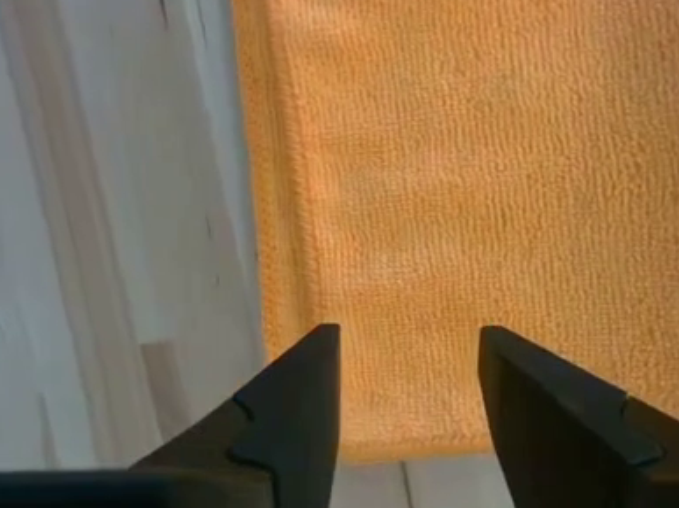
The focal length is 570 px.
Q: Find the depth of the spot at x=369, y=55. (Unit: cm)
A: approximately 16.8 cm
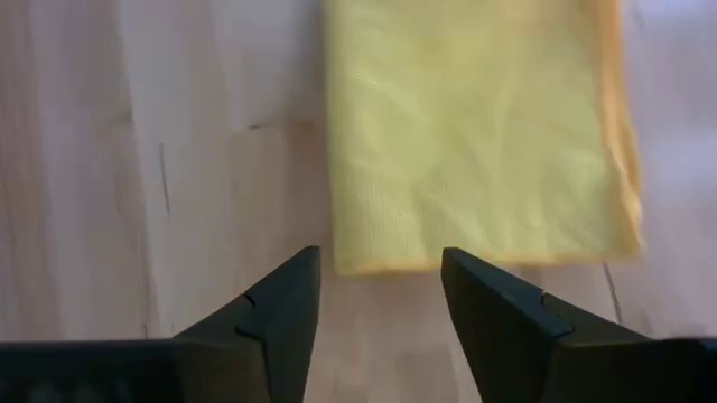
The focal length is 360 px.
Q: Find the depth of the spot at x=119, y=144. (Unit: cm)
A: approximately 17.7 cm
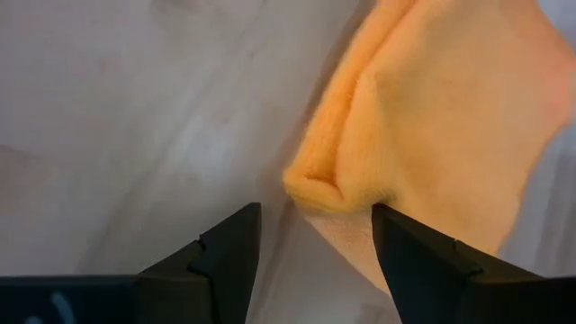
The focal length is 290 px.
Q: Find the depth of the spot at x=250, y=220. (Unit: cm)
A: approximately 8.9 cm
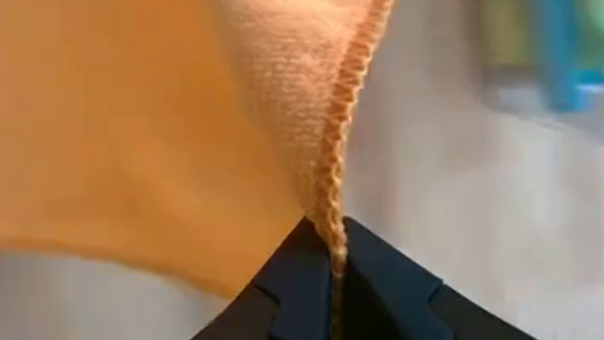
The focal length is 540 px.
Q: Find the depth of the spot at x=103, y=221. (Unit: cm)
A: approximately 21.1 cm
